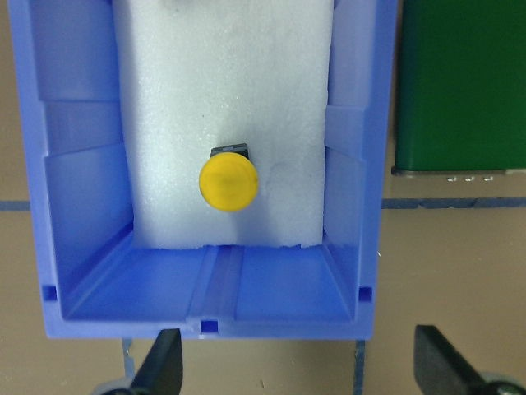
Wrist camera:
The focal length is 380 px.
How big is the gap between the gripper tips and the yellow button (cm)? Format: JSON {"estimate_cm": 12.0}
